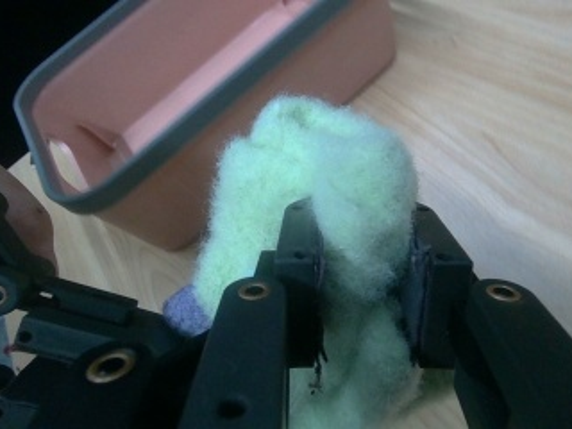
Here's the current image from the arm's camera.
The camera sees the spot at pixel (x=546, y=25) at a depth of 26.0 centimetres.
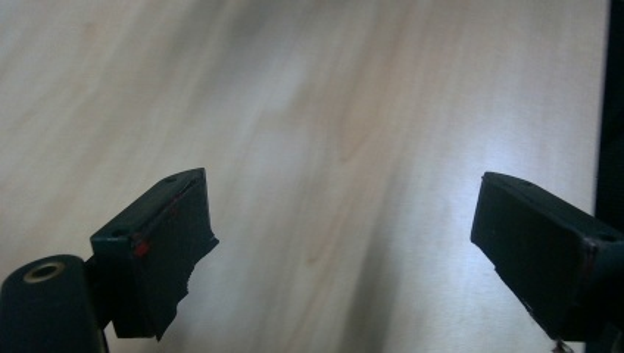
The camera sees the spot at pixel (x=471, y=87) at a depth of 18.8 centimetres.
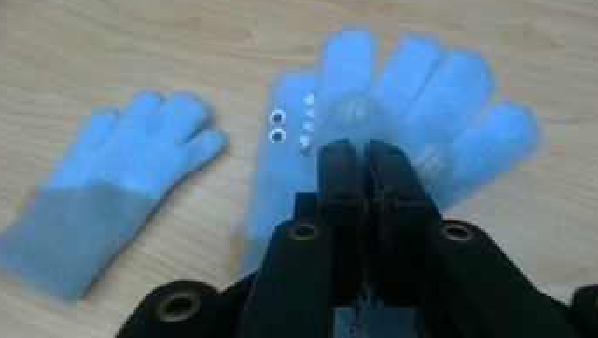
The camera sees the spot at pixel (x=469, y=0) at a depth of 28.2 centimetres.
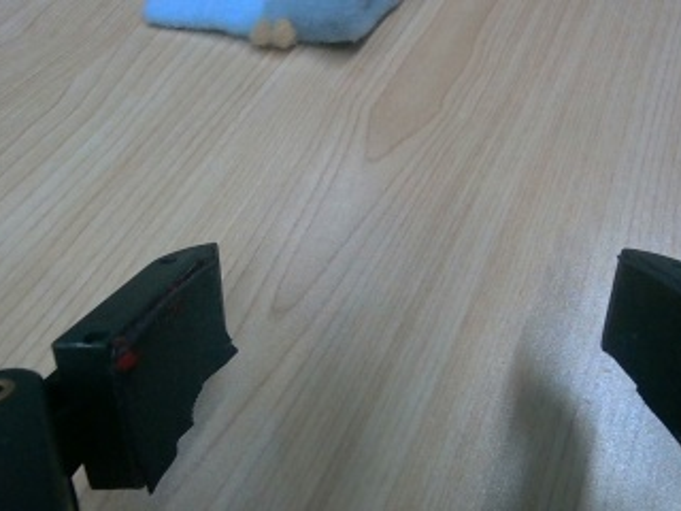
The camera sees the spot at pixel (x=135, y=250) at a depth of 14.7 centimetres.
